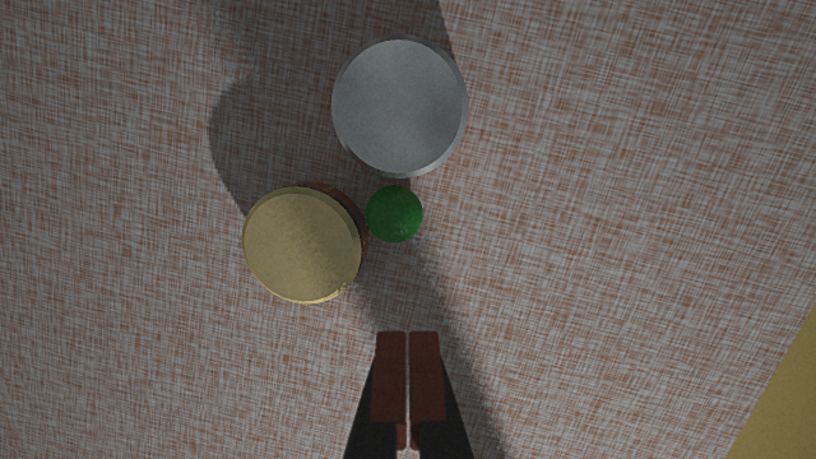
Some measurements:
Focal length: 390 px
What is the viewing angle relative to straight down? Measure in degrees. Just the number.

16

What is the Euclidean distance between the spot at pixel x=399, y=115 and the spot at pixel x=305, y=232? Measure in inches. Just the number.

3.9

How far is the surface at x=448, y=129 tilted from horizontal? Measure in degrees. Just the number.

0

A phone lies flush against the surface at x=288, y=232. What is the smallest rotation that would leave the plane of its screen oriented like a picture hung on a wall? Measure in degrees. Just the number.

90

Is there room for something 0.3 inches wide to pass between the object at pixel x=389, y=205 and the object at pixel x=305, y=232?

nope

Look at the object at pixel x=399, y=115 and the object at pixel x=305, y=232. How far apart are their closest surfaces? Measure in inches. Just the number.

1.1

